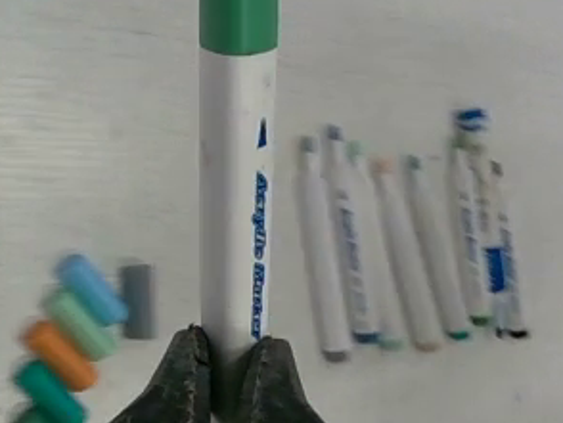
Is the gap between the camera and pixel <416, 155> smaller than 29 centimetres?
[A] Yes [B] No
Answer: [B]
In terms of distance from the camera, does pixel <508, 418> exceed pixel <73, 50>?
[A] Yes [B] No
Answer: [A]
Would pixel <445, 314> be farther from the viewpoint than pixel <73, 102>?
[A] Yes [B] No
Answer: [A]
